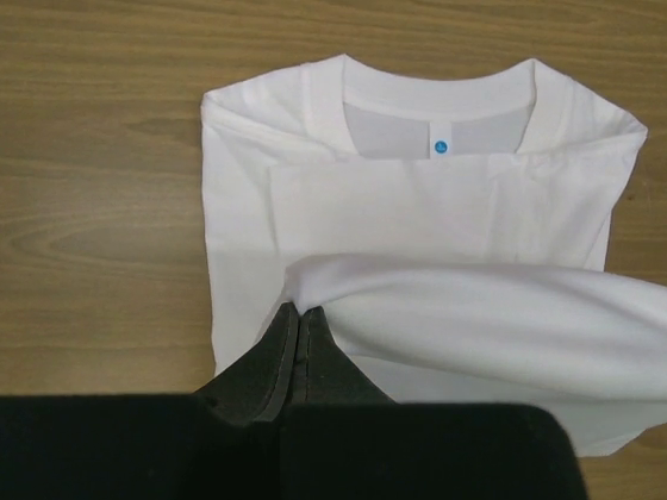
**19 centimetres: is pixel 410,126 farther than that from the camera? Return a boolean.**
True

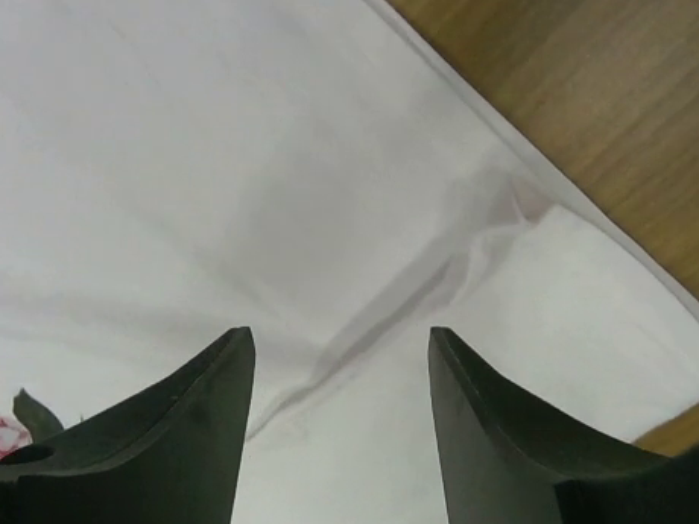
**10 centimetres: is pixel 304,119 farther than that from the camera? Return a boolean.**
True

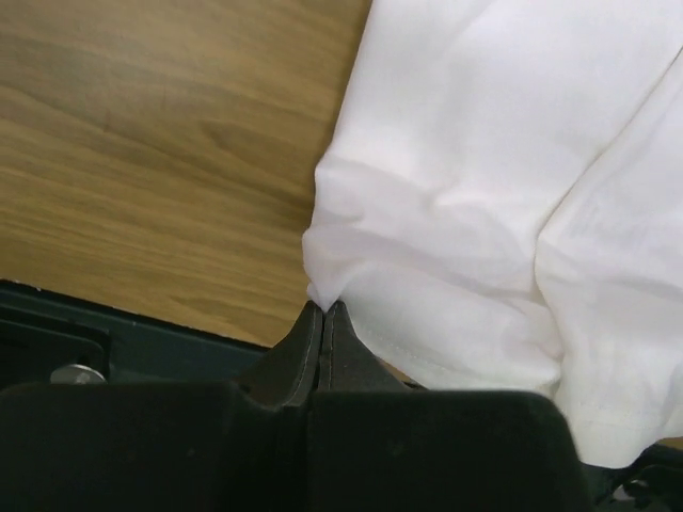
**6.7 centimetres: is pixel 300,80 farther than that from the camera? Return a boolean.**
True

